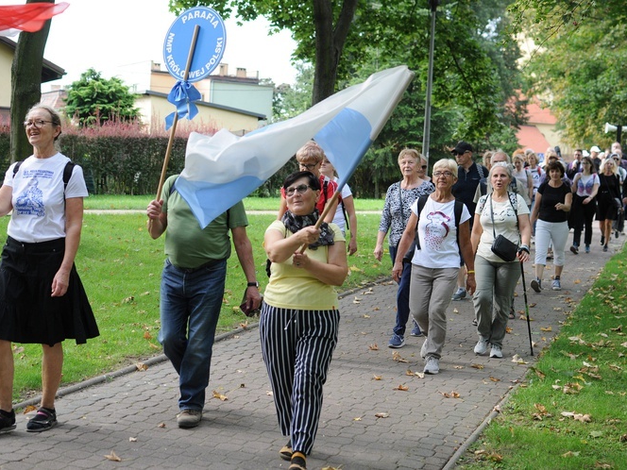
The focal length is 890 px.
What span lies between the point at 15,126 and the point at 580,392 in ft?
31.2

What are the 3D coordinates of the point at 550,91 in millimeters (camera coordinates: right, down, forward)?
(14197, -8644, 53451)

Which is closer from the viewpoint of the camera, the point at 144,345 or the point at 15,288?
the point at 15,288

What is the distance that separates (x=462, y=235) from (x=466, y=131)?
16695mm

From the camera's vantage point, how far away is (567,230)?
14.1 metres

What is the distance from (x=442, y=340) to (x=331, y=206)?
3.65m

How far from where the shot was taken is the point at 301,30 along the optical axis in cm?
2119

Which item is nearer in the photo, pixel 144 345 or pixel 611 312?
pixel 144 345

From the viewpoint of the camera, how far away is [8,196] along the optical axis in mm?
6077

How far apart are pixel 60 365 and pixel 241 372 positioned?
2.28 m

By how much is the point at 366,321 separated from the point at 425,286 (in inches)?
106

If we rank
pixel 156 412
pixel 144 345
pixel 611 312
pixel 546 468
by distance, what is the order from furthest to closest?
pixel 611 312 > pixel 144 345 > pixel 156 412 > pixel 546 468

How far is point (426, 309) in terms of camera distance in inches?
339

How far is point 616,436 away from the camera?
6.42m

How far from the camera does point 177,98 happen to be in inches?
239

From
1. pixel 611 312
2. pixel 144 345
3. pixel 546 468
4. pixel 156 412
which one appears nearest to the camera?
pixel 546 468

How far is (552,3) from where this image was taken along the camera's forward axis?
13.2 meters

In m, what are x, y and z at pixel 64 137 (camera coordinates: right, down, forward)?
(-8.62, -3.38, 30.64)

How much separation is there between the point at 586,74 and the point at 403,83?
130ft

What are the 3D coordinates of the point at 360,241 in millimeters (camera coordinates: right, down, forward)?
(1036, 136, 19685)

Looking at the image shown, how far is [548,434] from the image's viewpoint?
638 cm

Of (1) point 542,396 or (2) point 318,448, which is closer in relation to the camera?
(2) point 318,448

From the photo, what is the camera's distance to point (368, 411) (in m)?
7.03
